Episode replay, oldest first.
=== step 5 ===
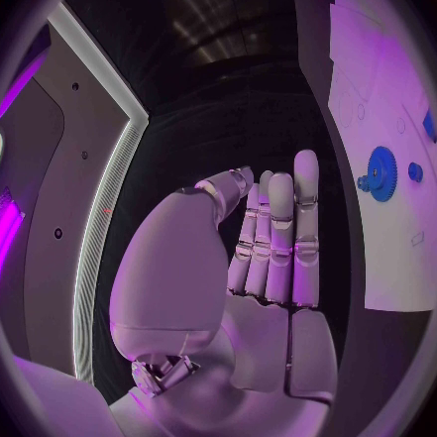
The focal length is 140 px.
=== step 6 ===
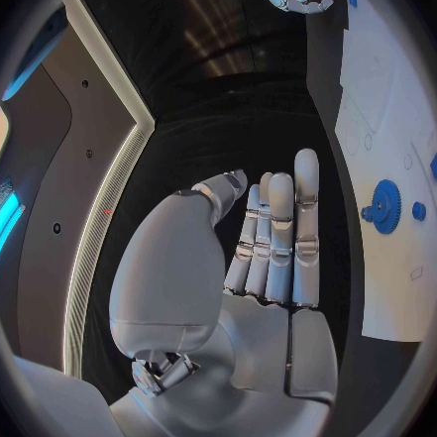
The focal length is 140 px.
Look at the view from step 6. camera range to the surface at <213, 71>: 92.0 centimeters
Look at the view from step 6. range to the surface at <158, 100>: 129.9 centimeters
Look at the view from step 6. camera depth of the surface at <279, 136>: 69.9 centimeters
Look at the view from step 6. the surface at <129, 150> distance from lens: 133.5 centimeters
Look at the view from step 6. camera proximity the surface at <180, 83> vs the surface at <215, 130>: the surface at <215, 130>
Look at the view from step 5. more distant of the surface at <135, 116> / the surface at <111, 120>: the surface at <135, 116>
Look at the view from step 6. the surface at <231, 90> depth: 100.1 centimeters
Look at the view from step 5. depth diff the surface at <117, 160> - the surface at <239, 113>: 46.2 centimeters
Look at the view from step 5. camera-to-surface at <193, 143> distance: 89.7 centimeters
